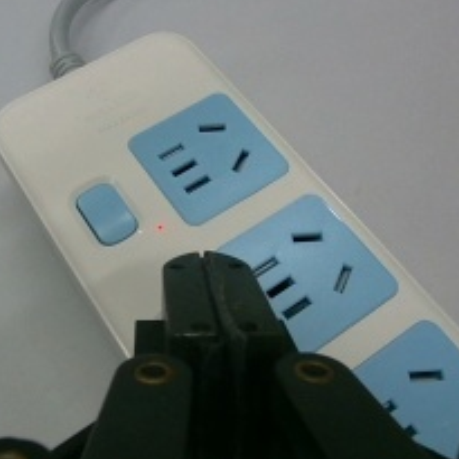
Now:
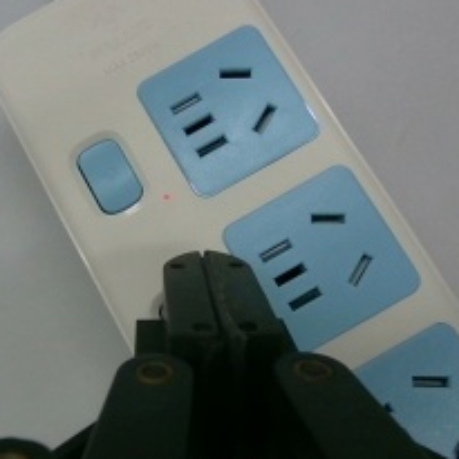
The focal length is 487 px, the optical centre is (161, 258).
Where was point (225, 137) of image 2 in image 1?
[208, 177]
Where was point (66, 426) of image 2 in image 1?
out of view
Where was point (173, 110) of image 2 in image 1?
[161, 158]
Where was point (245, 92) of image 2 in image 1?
[222, 142]
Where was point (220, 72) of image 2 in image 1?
[199, 128]
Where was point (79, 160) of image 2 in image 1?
[77, 201]
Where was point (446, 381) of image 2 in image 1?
[440, 374]
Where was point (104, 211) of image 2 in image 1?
[102, 243]
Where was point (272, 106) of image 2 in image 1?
[246, 151]
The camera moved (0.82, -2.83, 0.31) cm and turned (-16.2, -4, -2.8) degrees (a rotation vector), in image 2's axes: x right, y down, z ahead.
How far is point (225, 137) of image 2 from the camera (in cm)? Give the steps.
Match in image 1: (208, 177)
Lens distortion: small
With the camera's turn undone = (208, 177) rotated by (16.2, 4, 2.8) degrees = (257, 26)
Disparity in y = 26 - 137 = -111 px
Pixels from centre = 26 - 258 = -232 px
Depth = (focal length * move down - pixels from centre * move ahead) / disparity = (487 * (-2.83) - (-232) * 0.31) / (-111) = (-1378.21 - (-71.92)) / (-111) = -1306.29 / (-111) = 11.8 cm
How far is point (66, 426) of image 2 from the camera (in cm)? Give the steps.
Match in image 1: out of view, so can't triangulate
Estimated depth ≈ 13.8 cm
